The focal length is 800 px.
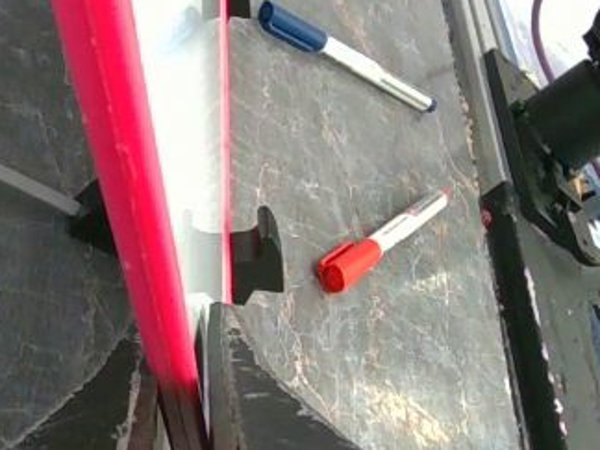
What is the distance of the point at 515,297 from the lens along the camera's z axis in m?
0.466

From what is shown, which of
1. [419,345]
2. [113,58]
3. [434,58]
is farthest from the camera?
[434,58]

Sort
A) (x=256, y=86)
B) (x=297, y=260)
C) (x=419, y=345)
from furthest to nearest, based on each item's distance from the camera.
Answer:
1. (x=256, y=86)
2. (x=419, y=345)
3. (x=297, y=260)

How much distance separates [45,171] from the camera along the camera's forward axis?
24.5 cm

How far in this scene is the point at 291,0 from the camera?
0.456 metres

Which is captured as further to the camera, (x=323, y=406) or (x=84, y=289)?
(x=323, y=406)

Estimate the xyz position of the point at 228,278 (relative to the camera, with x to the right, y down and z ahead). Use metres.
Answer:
(-0.023, 0.017, 0.251)

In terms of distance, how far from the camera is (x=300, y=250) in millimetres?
324

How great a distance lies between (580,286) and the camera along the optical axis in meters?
0.524

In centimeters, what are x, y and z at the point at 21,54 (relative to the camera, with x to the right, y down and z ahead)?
(-9.6, -5.9, 26.6)

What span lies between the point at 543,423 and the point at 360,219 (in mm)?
138

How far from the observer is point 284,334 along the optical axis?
11.32 inches

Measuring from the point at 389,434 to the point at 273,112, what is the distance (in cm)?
15.2

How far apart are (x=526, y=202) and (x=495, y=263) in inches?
2.57

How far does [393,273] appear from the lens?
0.368 m

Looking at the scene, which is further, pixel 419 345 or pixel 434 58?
pixel 434 58

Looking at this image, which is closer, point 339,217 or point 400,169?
point 339,217

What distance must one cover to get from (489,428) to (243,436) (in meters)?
0.288

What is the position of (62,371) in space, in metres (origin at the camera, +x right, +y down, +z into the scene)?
(-0.064, 0.039, 0.210)

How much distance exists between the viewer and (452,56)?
24.07 inches

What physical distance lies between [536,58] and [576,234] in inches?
11.49

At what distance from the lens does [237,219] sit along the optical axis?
0.301 meters
